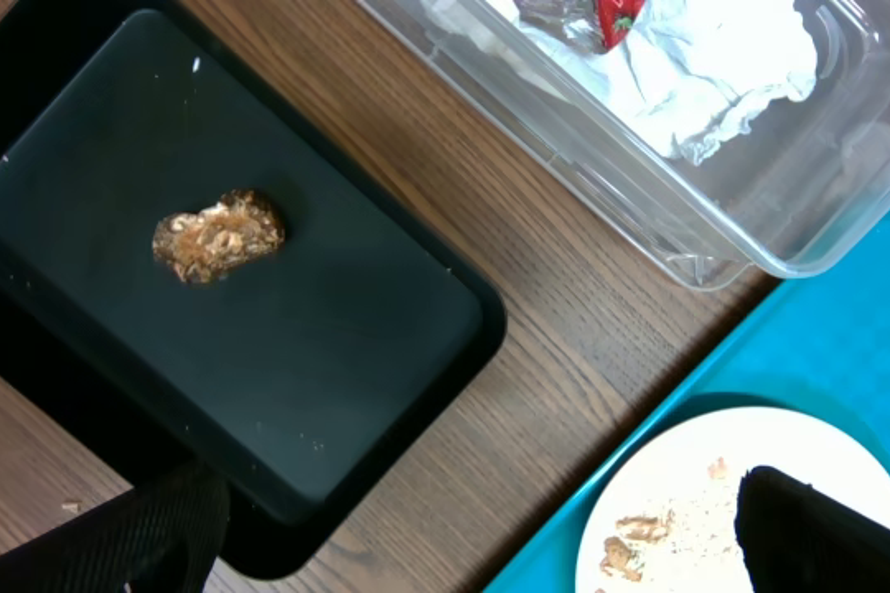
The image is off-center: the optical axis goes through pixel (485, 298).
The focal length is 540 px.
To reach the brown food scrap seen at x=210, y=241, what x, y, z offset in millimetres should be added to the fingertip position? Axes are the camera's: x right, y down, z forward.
(-140, -63, 177)
